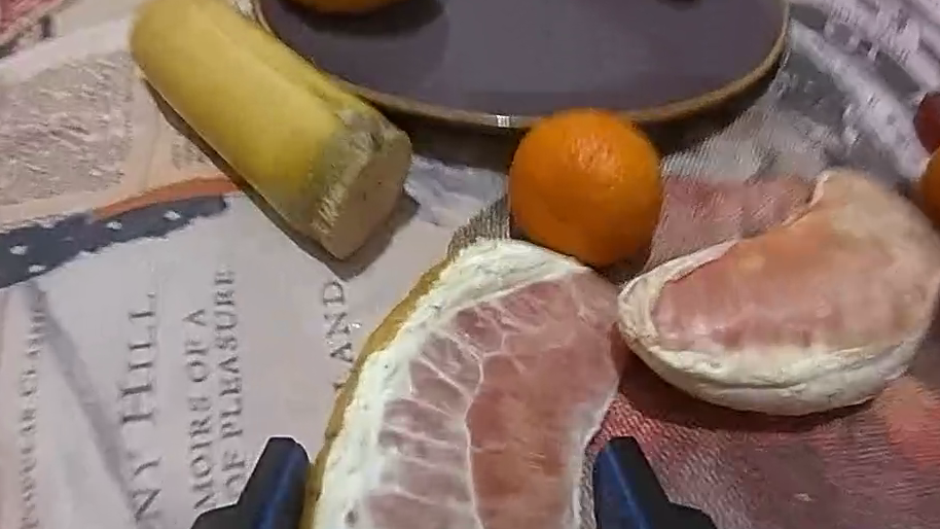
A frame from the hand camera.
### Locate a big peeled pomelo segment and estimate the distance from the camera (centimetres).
(455, 504), 10 cm

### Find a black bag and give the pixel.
Not visible.

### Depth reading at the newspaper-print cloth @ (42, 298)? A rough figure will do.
Around 14 cm.

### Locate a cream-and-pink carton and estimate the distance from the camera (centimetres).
Can't see any cream-and-pink carton.

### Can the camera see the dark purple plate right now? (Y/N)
Y.

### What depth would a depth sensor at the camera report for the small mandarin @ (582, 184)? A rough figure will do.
Around 13 cm.

